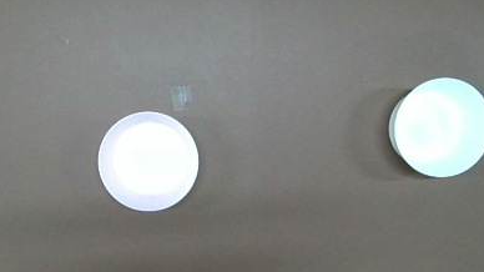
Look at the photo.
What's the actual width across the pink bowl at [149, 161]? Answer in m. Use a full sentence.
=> The pink bowl at [149, 161] measures 0.125 meters across.
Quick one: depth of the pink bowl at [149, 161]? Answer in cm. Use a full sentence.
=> The range from the camera to the pink bowl at [149, 161] is 62.1 centimeters.
